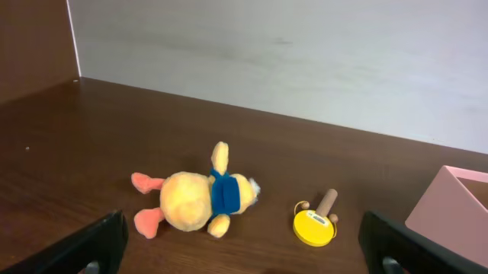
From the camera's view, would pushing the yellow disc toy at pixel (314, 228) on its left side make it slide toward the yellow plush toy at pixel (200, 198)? no
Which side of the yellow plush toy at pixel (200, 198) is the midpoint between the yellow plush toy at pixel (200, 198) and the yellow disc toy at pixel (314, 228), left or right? right
